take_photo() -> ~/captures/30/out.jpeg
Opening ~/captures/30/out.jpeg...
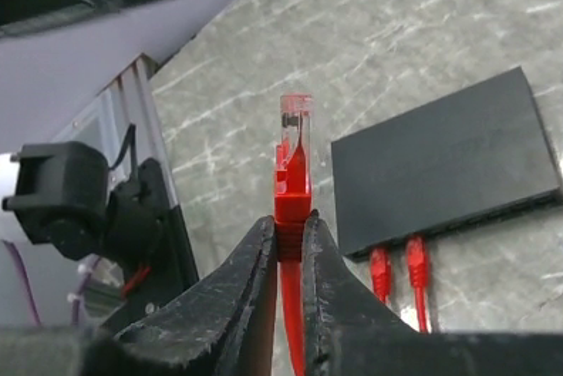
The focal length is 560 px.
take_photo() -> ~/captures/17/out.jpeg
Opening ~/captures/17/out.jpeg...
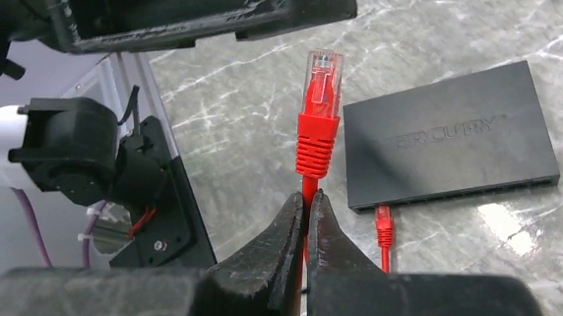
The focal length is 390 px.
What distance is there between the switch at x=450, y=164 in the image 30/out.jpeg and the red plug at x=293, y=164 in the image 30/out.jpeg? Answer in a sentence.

As the crow flies, the switch at x=450, y=164 in the image 30/out.jpeg to the red plug at x=293, y=164 in the image 30/out.jpeg is 27.6 cm.

